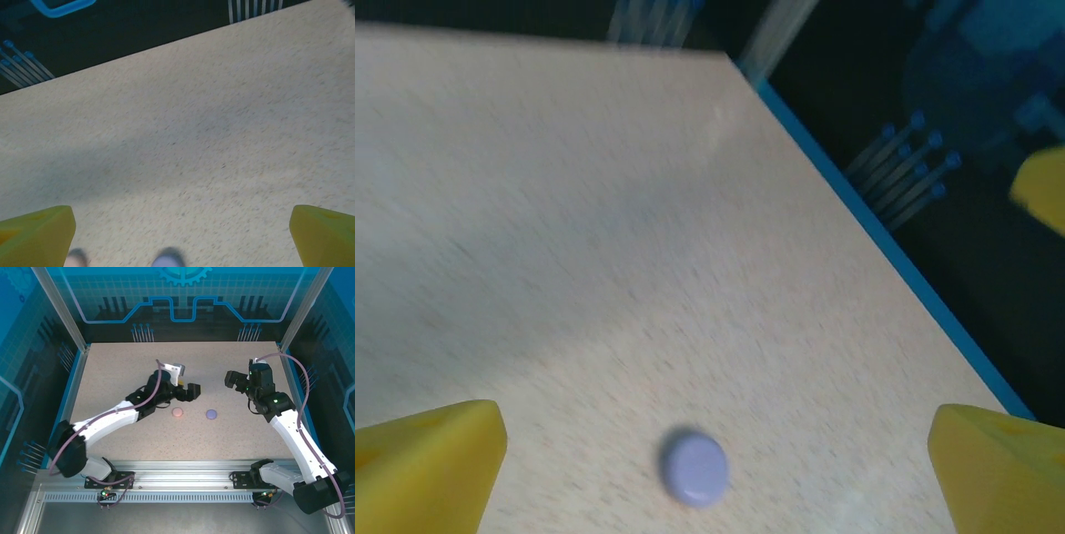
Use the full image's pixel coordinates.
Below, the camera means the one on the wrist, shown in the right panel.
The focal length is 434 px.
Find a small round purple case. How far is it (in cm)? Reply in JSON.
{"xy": [695, 467], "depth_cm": 30.5}
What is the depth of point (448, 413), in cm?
8.0
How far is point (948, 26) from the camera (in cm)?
54.4
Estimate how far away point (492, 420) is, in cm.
9.0
